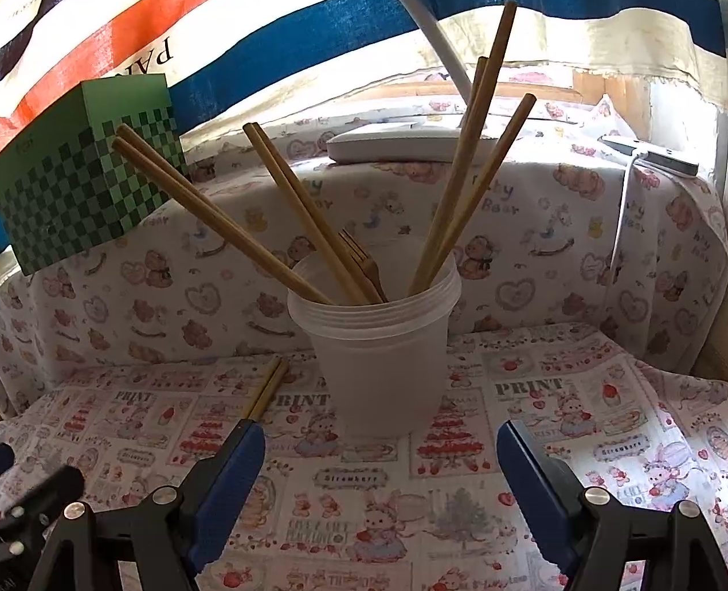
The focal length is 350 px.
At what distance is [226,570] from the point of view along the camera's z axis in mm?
139

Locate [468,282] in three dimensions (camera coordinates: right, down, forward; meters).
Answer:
(0.083, -0.011, 0.273)

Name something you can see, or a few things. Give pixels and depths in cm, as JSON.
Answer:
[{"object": "small wooden fork", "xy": [362, 263], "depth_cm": 23.0}, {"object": "translucent white plastic cup", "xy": [382, 344], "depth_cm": 16.7}]

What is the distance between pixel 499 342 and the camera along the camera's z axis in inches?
11.01

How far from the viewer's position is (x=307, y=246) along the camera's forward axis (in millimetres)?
259

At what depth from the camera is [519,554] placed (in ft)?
0.42

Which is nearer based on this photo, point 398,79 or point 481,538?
point 481,538

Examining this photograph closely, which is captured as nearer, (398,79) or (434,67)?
(434,67)

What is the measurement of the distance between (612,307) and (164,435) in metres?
0.41

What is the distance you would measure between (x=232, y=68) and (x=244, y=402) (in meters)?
0.32

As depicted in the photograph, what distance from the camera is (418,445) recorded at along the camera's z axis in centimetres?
20.4

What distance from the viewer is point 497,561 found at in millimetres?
129

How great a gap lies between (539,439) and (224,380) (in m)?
0.25

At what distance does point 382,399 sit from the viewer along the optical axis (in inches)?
7.67

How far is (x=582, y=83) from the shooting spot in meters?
0.30

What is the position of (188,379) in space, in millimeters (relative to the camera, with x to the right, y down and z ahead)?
(-164, 75, 292)

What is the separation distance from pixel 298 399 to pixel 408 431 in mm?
90

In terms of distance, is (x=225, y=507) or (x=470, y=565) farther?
(x=470, y=565)
